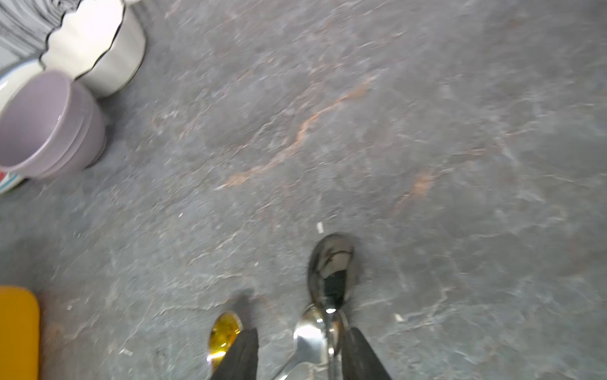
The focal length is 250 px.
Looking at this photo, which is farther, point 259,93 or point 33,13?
point 33,13

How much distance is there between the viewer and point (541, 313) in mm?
155

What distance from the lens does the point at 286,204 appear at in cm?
22.4

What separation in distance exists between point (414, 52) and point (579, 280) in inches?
7.80

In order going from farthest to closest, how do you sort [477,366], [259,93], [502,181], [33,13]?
[33,13], [259,93], [502,181], [477,366]

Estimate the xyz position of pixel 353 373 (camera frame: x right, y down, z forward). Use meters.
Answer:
(0.015, 0.053, 0.076)

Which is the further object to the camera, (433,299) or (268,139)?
(268,139)

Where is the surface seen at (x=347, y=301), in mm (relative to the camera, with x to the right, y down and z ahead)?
(32, 77, 183)

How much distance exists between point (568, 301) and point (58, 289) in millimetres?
443

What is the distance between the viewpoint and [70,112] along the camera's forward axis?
250 millimetres

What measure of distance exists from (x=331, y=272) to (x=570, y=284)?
0.15 meters

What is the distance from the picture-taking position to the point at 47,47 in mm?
340

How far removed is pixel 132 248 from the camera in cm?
25.5

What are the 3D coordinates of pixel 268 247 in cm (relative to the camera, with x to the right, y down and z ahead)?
(-3.0, 4.6, 21.6)

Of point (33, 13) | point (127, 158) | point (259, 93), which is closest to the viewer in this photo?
point (259, 93)

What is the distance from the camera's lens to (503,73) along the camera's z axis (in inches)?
8.15

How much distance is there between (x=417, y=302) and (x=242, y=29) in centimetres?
32.5

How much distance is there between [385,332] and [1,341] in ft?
1.09

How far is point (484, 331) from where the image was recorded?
160 mm

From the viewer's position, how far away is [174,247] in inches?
9.52

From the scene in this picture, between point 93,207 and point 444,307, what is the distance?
36.5cm

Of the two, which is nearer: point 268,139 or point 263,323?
point 263,323

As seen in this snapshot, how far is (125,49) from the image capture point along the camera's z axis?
1.024 ft
